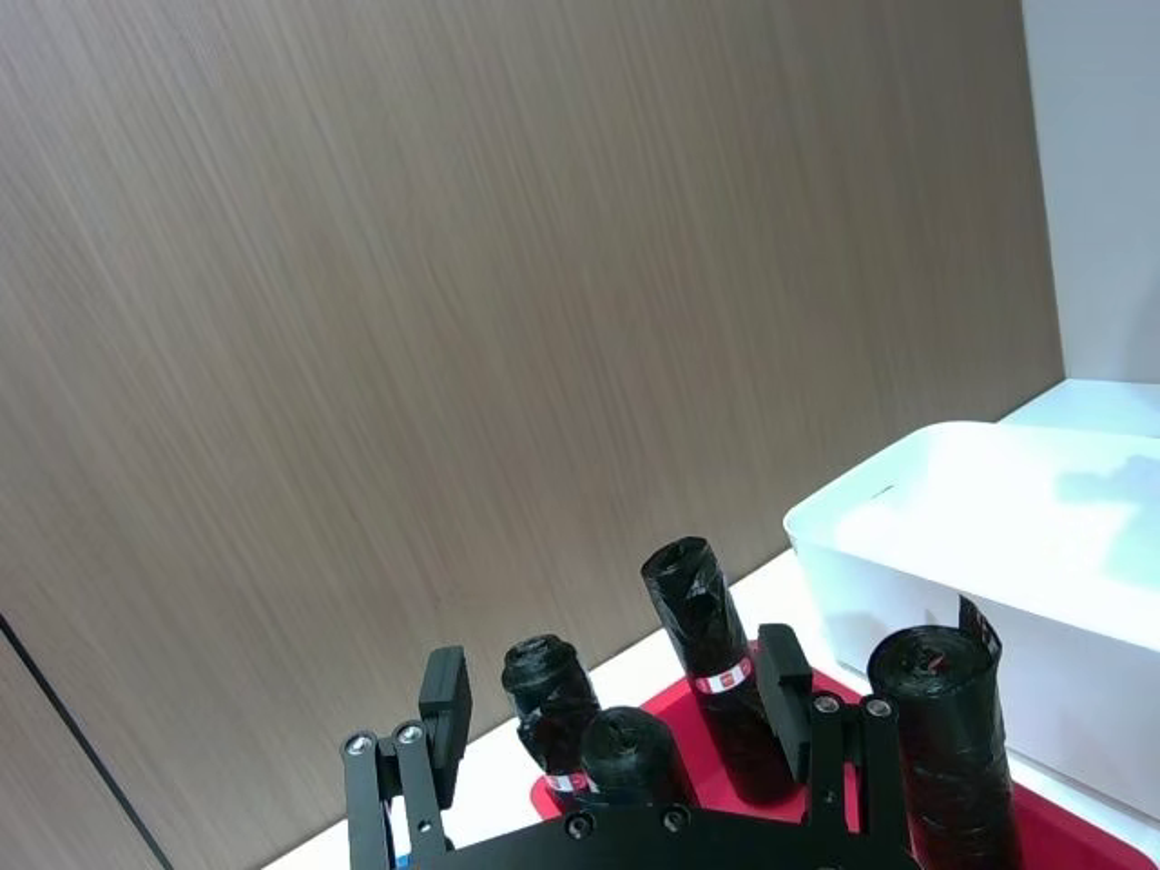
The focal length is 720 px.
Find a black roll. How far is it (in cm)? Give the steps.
Location: (682, 575)
Edge pixels: (669, 544), (778, 798)
Span in pixels = √((778 - 669)² + (798 - 544)²) = 276 px
True span ≈ 16.3 cm
Distance = focal length × true span / span in pixels = 720 × 16.3 / 276 = 42.5 cm
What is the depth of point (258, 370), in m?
0.474
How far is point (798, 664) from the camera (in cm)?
16.6
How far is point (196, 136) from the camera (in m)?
0.442
